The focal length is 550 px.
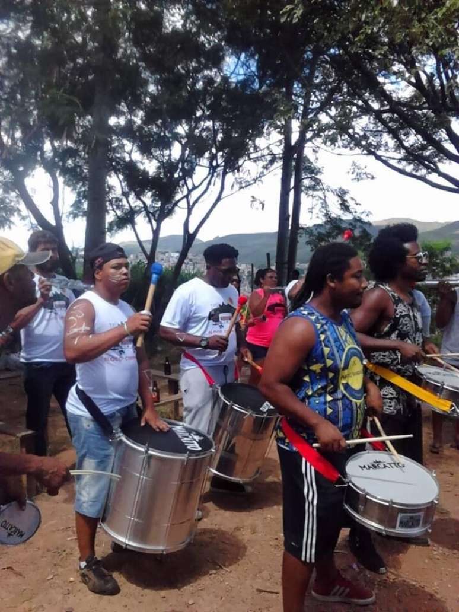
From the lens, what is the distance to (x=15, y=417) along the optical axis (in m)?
7.02

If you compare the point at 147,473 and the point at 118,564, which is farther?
the point at 118,564

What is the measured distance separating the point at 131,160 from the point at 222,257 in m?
8.33

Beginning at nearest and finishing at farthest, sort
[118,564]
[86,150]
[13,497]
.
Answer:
[13,497] → [118,564] → [86,150]

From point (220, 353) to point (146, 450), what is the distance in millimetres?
1497

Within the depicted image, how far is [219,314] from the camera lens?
13.9ft

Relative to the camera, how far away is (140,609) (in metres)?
3.02

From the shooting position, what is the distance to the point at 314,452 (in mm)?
2416

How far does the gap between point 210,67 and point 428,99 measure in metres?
4.59

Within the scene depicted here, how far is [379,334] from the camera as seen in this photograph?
10.8 feet

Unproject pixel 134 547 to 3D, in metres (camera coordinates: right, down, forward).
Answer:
(-0.50, 1.27, 2.93)

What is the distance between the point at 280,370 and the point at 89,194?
901 cm

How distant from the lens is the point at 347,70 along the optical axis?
900 cm

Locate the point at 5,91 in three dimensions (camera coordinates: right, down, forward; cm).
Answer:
(-379, -362, 937)

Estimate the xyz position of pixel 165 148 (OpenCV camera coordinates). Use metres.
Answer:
(-1.35, -3.31, 11.66)

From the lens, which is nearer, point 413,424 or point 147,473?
point 147,473

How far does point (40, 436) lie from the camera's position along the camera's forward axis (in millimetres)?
4551

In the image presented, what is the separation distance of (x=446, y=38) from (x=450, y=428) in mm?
4458

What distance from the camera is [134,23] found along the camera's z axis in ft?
33.6

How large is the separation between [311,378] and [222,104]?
9930 mm

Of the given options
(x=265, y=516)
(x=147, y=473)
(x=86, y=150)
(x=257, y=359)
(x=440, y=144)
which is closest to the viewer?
(x=147, y=473)

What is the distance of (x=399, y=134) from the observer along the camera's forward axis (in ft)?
33.4

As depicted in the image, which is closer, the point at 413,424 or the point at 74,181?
the point at 413,424
